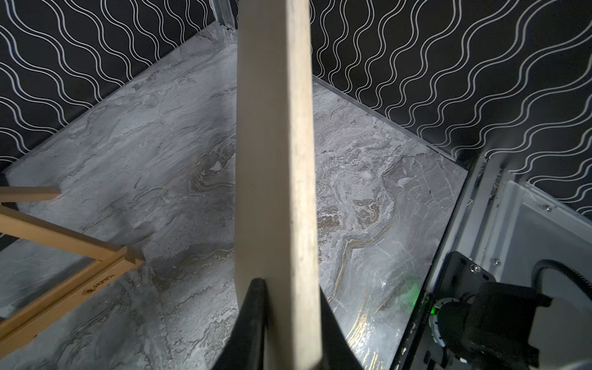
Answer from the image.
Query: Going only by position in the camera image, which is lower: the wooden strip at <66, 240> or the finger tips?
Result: The finger tips.
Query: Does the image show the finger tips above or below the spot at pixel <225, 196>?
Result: Below.
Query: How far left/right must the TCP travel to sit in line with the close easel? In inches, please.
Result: 9.3 inches to the left.
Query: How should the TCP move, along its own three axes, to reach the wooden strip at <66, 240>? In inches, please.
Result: 10.9 inches to the left, 3.8 inches down, 5.2 inches forward.
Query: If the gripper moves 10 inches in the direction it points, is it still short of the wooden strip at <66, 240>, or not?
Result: No.
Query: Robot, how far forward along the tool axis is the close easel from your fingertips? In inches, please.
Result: 5.4 inches.
